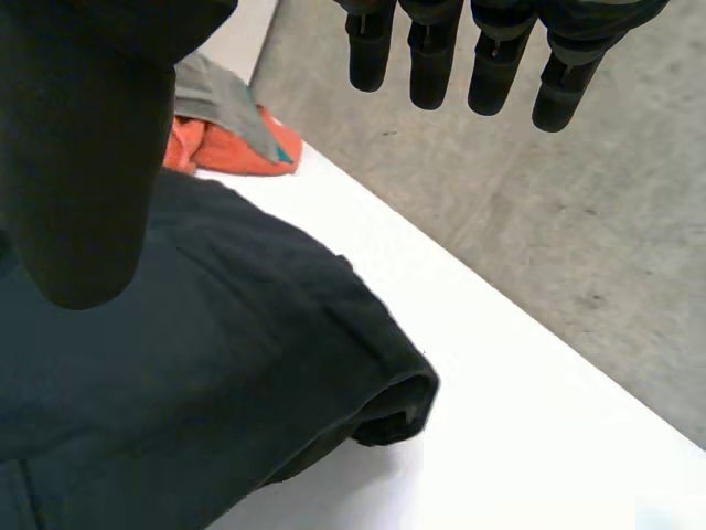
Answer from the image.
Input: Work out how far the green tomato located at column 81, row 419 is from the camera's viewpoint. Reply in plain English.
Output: The camera can't see the green tomato from here.
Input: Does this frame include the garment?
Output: Yes.
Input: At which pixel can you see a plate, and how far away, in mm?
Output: I can't spot any plate.
